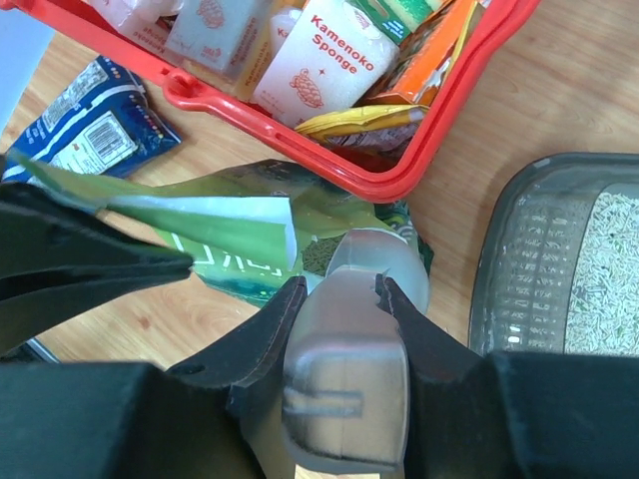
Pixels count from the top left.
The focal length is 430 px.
<question>i need the depth for the litter box at pixel (510, 269)
In inches, please. Just the number.</question>
<answer>13.5</answer>
<question>Can you tell me whether the surface at (270, 325) or the surface at (541, 201) is closer to the camera?</question>
<answer>surface at (270, 325)</answer>
<question>Depth of the translucent grey scoop at pixel (348, 379) from the viewer? In inches, please. Just the number.</question>
<answer>3.2</answer>
<question>Is the surface at (611, 84) more remote from the camera than the surface at (11, 223)?</question>
<answer>Yes</answer>
